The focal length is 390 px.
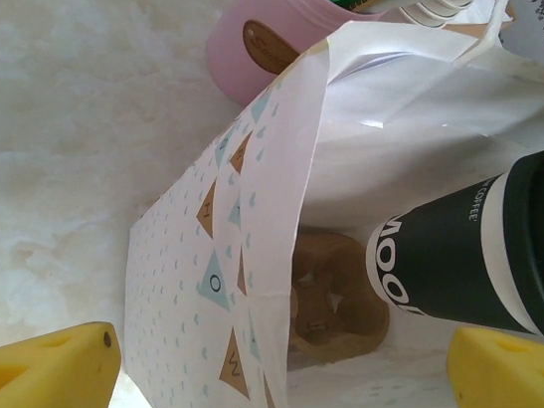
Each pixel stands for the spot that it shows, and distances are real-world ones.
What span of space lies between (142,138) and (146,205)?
5.9 cm

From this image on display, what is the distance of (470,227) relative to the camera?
0.567 feet

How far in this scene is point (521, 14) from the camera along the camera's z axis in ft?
2.22

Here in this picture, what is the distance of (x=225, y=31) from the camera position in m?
0.34

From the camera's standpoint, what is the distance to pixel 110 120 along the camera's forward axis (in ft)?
1.08

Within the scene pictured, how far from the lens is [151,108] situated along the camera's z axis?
347 mm

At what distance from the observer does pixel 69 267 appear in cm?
29.0

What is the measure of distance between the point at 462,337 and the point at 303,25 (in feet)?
0.82

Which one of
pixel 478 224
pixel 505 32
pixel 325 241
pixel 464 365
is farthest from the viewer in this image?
pixel 505 32

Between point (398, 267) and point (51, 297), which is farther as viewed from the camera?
point (51, 297)

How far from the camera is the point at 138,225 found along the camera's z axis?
10.99 inches

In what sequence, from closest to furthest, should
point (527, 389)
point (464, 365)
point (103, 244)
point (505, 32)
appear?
point (527, 389) < point (464, 365) < point (103, 244) < point (505, 32)

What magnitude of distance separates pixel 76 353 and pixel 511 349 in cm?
8.7

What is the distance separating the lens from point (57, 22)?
12.88 inches

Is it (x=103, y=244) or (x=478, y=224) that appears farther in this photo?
(x=103, y=244)

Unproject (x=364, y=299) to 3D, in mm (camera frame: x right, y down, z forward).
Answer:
(80, 82, 336)

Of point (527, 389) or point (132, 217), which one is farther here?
point (132, 217)

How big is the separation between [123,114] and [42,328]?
177 mm

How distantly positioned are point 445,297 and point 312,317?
0.543ft

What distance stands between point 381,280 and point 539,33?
672mm

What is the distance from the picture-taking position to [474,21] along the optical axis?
53.3cm

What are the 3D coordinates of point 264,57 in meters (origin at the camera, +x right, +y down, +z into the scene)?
(-0.006, -0.120, 0.319)

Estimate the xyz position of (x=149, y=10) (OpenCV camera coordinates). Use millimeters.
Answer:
(-116, -183, 368)
